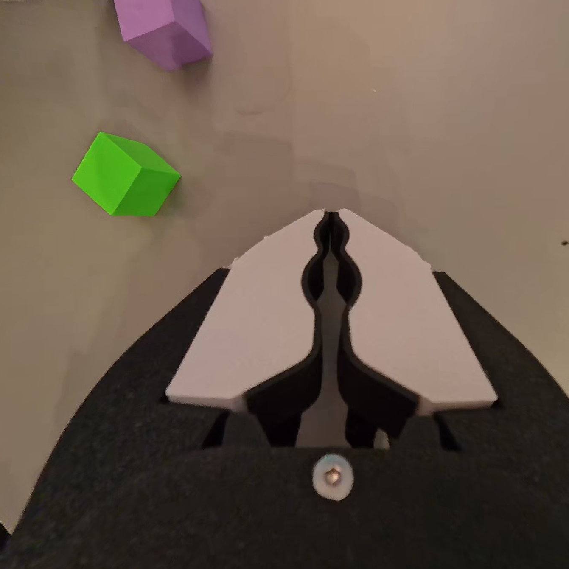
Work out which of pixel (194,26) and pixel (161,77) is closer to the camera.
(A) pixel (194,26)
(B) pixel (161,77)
A
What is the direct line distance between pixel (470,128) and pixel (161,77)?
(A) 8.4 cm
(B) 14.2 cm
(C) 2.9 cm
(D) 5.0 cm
B
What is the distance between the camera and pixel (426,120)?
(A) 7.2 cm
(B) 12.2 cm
B
